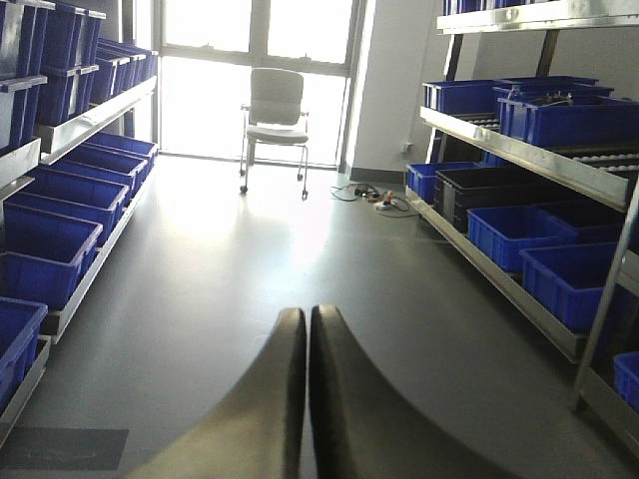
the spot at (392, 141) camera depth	421.5 cm
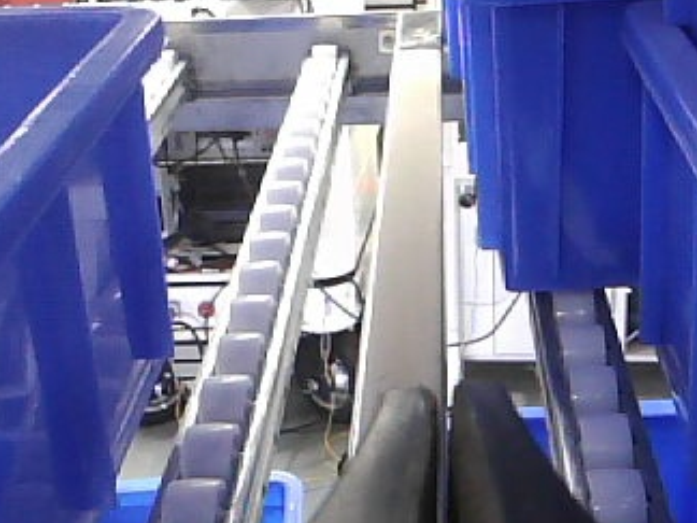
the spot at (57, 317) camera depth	36.5 cm
